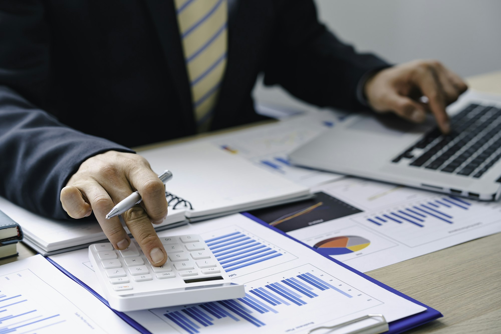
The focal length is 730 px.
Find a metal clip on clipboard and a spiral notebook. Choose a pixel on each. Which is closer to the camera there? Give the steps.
Metal clip on clipboard: pixel (364, 330), depth ≈ 65.4 cm
Spiral notebook: pixel (219, 181), depth ≈ 97.0 cm
Depths: 65.4 < 97.0
Closer to the camera: metal clip on clipboard
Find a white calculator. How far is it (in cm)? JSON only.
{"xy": [165, 279], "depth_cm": 69.3}
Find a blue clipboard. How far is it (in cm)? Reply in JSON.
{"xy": [392, 325], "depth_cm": 66.6}
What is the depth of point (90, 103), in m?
1.247
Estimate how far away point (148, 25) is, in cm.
119.4
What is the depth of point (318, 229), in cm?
86.3
